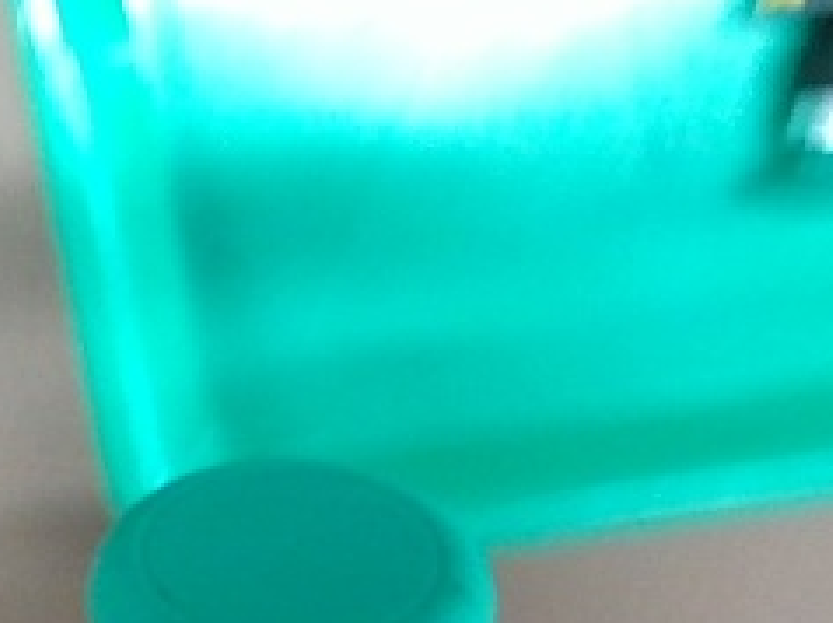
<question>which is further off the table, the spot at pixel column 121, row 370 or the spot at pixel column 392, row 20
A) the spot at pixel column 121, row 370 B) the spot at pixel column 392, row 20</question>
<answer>A) the spot at pixel column 121, row 370</answer>
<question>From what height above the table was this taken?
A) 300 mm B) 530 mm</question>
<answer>A) 300 mm</answer>
